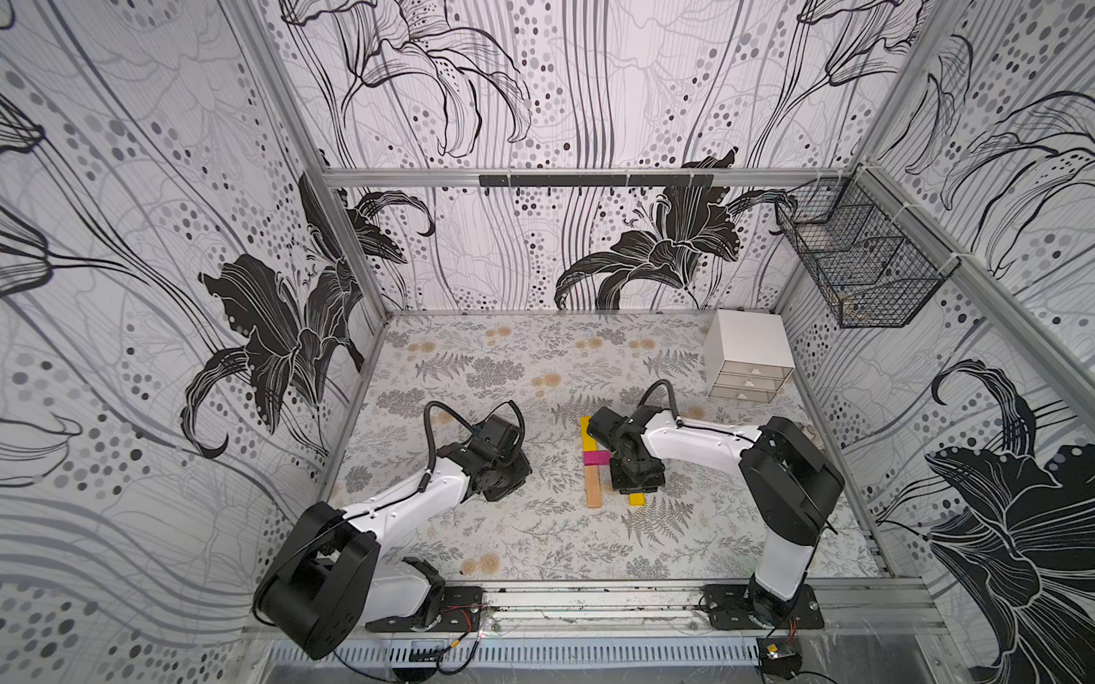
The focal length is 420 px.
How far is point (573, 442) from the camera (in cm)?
97.2
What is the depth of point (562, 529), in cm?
84.6
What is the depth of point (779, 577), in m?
0.61
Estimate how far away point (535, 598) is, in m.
0.78
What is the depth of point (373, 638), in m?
0.73
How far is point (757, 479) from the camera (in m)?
0.48
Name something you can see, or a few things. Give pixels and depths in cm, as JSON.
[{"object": "white drawer box", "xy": [750, 362], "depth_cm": 92.2}, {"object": "white cable duct", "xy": [578, 650], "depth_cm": 71.5}]
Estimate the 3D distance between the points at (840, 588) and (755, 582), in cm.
26.8
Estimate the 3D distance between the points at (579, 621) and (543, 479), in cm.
27.4
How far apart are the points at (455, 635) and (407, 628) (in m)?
0.08
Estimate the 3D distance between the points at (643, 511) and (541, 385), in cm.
39.1
